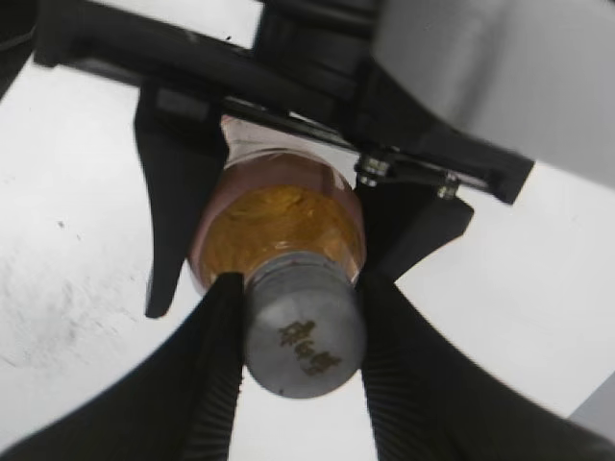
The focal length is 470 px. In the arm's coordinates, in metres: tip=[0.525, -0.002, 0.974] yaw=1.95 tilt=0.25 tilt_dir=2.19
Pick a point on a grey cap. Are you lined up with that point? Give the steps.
Grey cap: pixel (303, 336)
Where the gripper would land: (305, 311)
Offset right in the picture ≈ -0.006 m
Offset up in the picture ≈ 0.007 m (measured in the arm's xy plane; from this camera angle, the point appears below the landing spot)
Picture right, in the arm's axes = (cos(yaw), sin(yaw)) = (cos(1.95), sin(1.95)) = (-0.370, 0.929)
Picture up, in the arm's axes = (-sin(yaw), cos(yaw)) = (-0.929, -0.370)
Move = offset right × picture right + offset up × picture up = -0.006 × (-0.370, 0.929) + 0.007 × (-0.929, -0.370) = (-0.004, -0.008) m
Target = tip + move = (0.525, -0.002) + (-0.004, -0.008) = (0.521, -0.010) m
Distance to move = √((-0.004)² + (-0.008)²) = 0.009 m
Lined up (within 0.02 m)? 0.009 < 0.02, so yes
